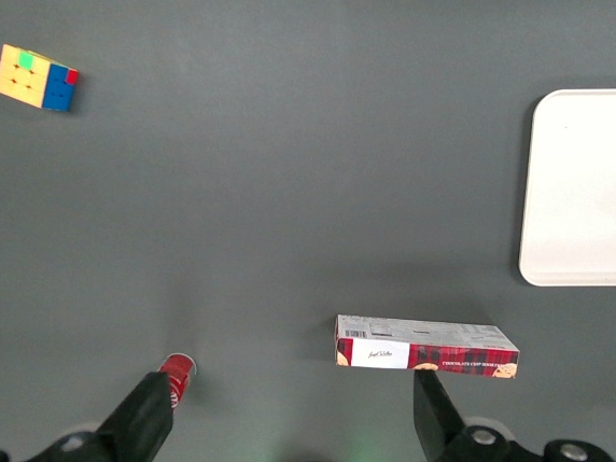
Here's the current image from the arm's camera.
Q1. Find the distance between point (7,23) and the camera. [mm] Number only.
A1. 548

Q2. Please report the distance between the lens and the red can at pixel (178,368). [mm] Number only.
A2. 603

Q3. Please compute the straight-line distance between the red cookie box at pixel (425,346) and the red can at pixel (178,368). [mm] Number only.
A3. 350

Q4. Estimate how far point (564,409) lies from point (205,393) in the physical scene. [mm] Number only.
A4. 557

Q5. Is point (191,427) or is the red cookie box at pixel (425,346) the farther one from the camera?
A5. point (191,427)

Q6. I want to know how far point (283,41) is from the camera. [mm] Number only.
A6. 538

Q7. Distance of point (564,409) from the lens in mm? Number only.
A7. 625

